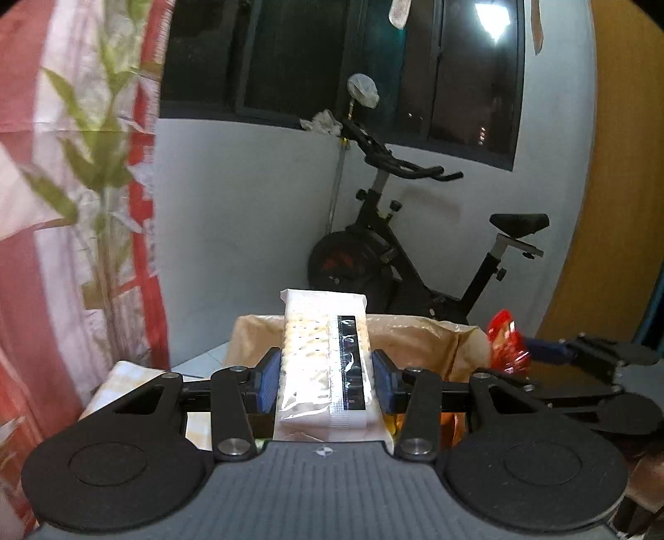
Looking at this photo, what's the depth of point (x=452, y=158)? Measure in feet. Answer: 4.1
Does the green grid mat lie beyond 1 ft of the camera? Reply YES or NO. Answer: can't see any green grid mat
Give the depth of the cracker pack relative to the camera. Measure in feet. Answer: 0.5
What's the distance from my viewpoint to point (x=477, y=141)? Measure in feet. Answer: 4.0
